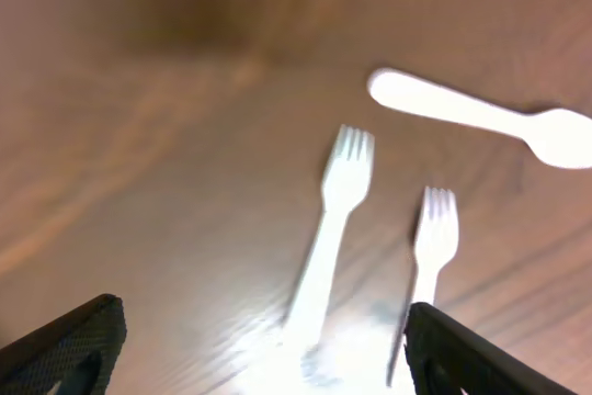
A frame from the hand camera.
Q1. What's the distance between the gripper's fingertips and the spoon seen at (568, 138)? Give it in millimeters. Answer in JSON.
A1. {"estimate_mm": 265}

